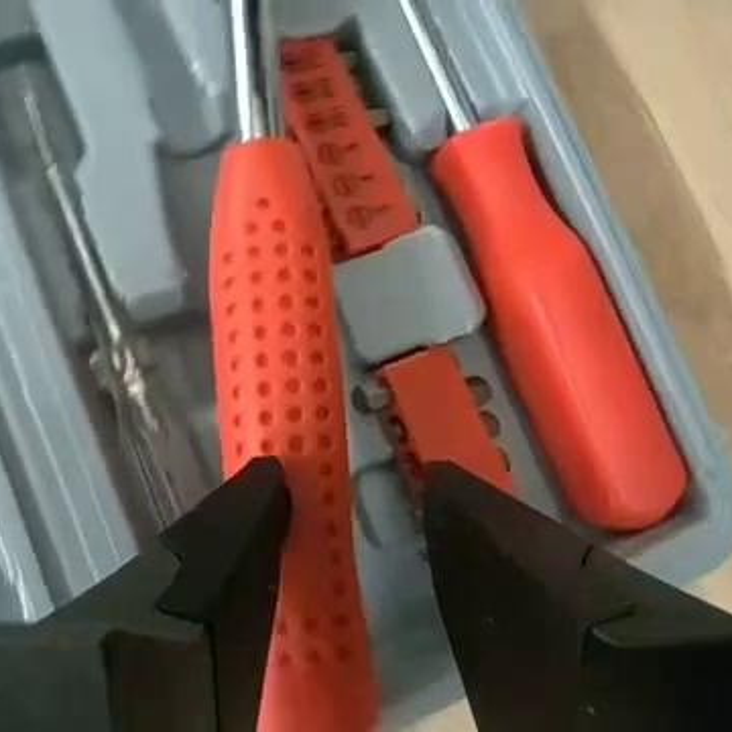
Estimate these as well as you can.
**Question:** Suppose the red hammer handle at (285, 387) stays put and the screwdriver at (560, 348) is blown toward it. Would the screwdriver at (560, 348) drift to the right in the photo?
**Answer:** no

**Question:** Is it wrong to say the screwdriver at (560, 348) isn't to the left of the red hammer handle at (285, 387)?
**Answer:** no

